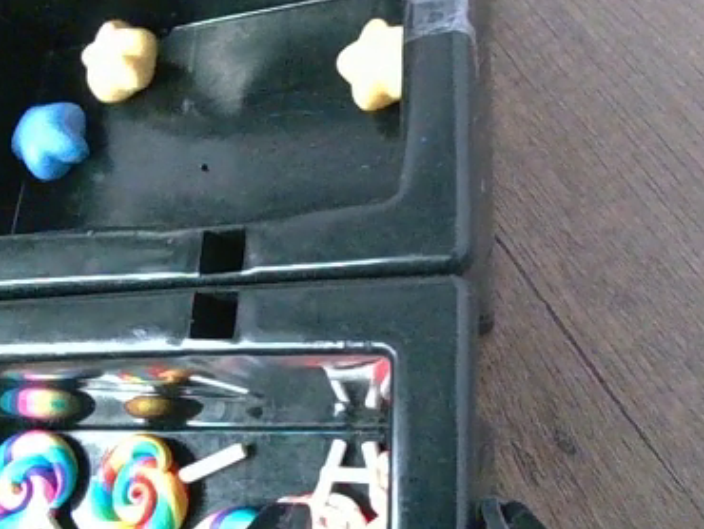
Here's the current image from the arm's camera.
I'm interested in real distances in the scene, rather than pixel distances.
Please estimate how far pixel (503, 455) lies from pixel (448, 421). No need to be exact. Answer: About 79 mm.
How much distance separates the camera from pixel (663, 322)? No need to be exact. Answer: About 157 mm.
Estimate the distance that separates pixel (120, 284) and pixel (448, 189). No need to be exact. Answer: About 50 mm.
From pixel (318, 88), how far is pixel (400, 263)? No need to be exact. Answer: About 117 mm.
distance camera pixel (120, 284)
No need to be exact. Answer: About 110 mm.
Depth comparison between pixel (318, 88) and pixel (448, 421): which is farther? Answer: Pixel (318, 88).
